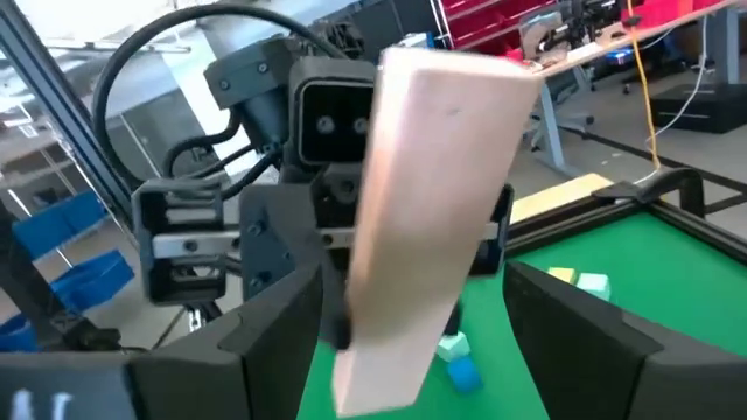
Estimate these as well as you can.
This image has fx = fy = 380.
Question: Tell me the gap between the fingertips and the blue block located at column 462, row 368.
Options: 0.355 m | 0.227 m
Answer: 0.355 m

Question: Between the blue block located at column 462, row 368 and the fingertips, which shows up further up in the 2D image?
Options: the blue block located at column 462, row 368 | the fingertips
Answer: the fingertips

